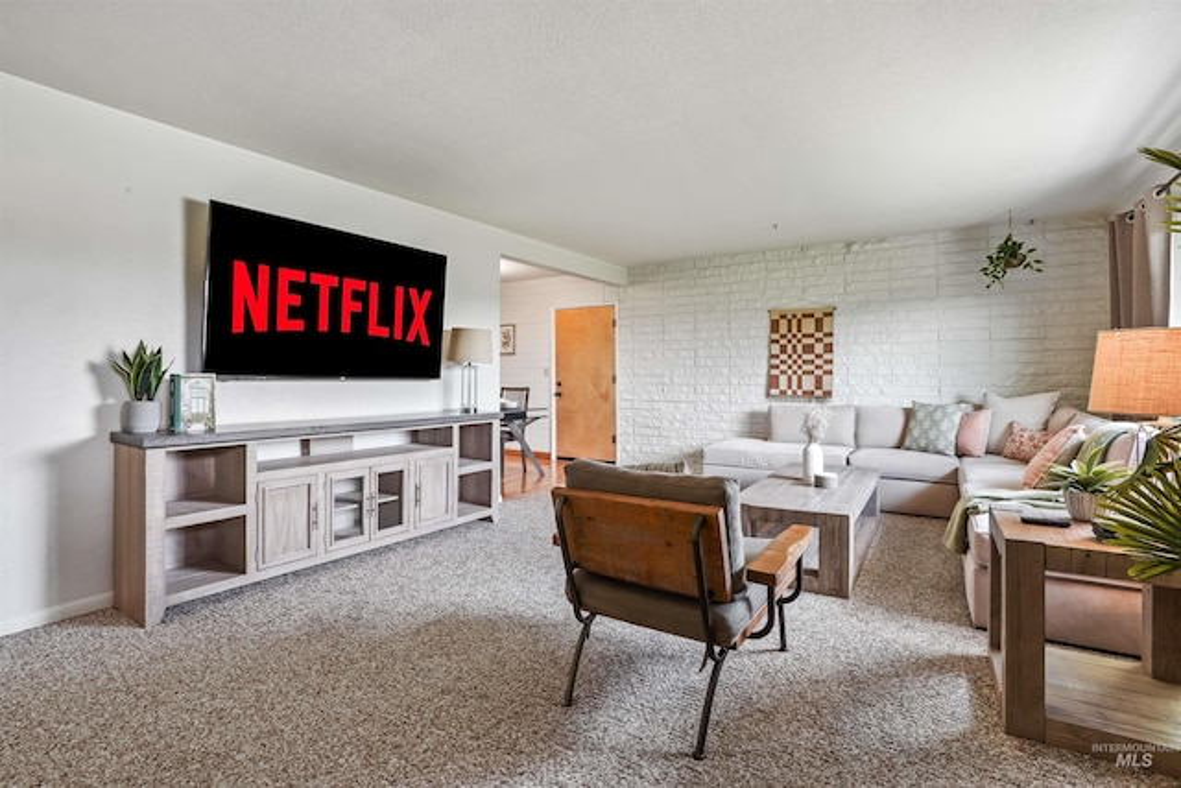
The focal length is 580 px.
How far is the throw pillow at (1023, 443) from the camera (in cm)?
423.4
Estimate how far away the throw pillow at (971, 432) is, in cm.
447.9
